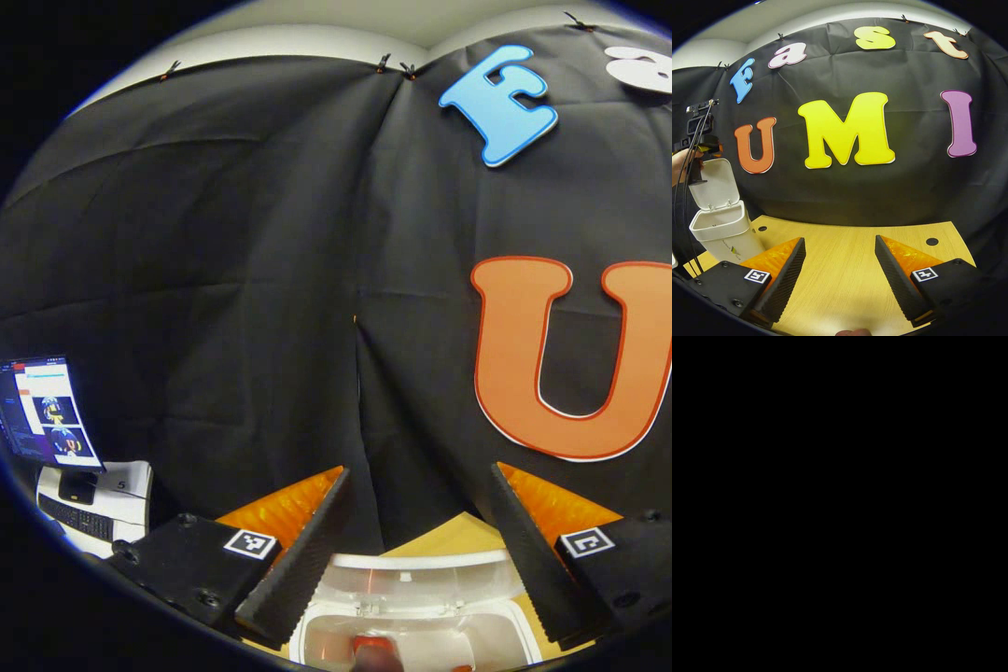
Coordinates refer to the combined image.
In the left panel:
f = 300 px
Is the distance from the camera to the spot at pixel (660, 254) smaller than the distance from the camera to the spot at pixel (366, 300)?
yes
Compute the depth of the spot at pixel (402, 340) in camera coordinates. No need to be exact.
about 50 centimetres
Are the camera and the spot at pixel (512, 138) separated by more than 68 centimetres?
no
